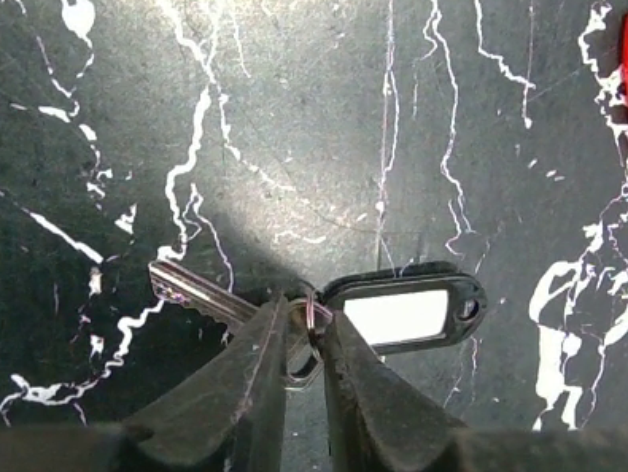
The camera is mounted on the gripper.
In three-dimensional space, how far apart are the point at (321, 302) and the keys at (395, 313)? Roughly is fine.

approx. 2 cm

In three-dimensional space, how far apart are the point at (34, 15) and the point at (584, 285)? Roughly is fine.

approx. 17 cm

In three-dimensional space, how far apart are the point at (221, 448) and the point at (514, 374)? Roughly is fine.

approx. 15 cm

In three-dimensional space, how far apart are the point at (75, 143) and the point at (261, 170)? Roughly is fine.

approx. 4 cm

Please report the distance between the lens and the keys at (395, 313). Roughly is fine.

approx. 17 cm

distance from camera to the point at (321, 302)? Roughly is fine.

approx. 16 cm

